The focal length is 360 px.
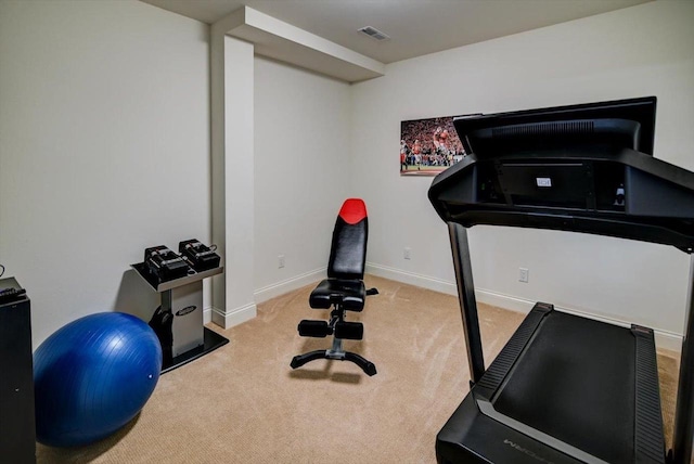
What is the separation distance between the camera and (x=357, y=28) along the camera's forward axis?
3.01 metres

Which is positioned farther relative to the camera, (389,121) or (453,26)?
(389,121)

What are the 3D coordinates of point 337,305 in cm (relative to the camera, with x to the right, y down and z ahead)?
(-6, 51, 254)

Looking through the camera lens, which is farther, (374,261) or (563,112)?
(374,261)

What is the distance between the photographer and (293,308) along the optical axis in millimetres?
3424

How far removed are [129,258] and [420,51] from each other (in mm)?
3173

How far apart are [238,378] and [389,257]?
2406 mm

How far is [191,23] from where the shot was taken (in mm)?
2791

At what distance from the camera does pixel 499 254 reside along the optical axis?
11.3 ft

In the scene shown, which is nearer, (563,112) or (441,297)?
(563,112)

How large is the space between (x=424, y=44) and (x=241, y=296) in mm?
2839

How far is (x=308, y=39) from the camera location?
10.2 feet

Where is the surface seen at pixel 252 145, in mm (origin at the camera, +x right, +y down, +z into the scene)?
(-800, -726, 3062)

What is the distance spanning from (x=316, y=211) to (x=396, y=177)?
3.25ft

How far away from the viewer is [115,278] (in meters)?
2.55

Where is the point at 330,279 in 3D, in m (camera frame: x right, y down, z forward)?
(-0.13, 0.38, 2.89)

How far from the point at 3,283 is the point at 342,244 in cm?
203

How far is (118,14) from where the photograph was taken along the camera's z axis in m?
2.40

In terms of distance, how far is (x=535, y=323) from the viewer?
246 cm

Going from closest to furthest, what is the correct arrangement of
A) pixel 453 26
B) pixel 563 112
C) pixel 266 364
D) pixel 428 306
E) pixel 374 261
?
pixel 563 112, pixel 266 364, pixel 453 26, pixel 428 306, pixel 374 261

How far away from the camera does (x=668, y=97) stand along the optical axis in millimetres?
2541

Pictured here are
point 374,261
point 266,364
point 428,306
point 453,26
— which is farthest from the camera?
point 374,261

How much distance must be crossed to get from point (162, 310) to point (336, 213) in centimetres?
235
